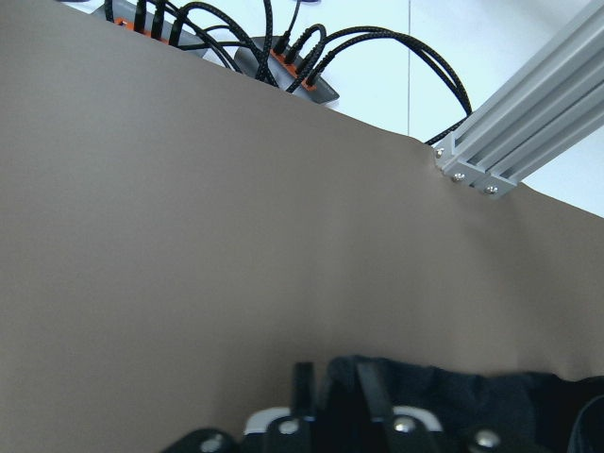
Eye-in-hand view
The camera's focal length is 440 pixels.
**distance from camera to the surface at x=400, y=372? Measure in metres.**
0.259 m

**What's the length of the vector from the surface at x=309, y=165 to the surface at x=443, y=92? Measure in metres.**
0.283 m

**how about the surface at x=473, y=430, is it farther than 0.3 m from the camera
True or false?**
false

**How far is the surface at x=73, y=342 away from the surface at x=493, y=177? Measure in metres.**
0.318 m

